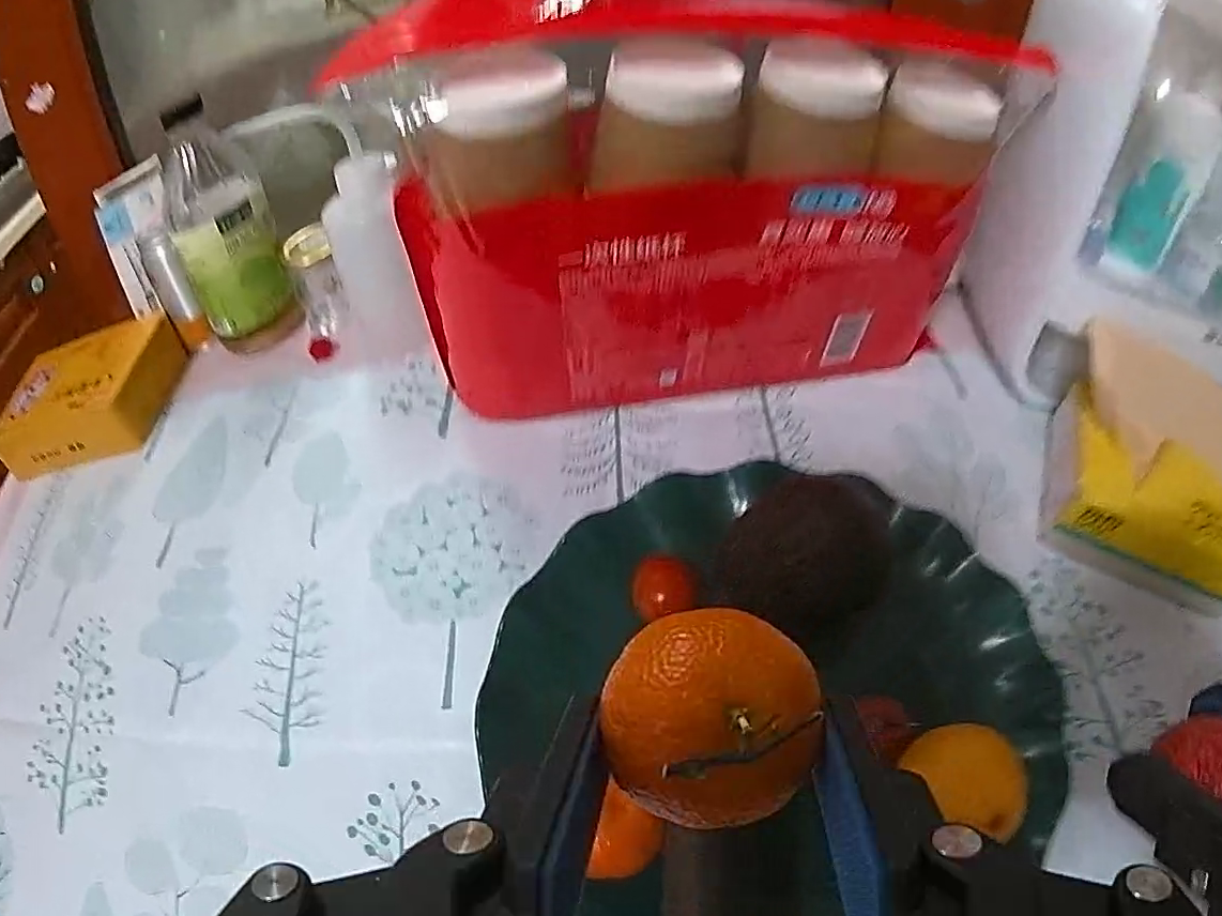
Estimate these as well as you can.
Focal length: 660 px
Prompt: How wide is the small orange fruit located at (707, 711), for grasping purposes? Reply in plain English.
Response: The physical width of the small orange fruit located at (707, 711) comes out to 3.7 centimeters.

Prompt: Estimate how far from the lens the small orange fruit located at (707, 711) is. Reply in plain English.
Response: The estimated depth of the small orange fruit located at (707, 711) from the camera is 10.0 centimeters.

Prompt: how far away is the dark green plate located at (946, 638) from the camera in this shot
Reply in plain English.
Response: The camera is separated from the dark green plate located at (946, 638) by 28.0 centimeters.

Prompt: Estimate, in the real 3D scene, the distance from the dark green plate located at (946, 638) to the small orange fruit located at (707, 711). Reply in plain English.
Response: The distance from the dark green plate located at (946, 638) to the small orange fruit located at (707, 711) is 21.1 centimeters.

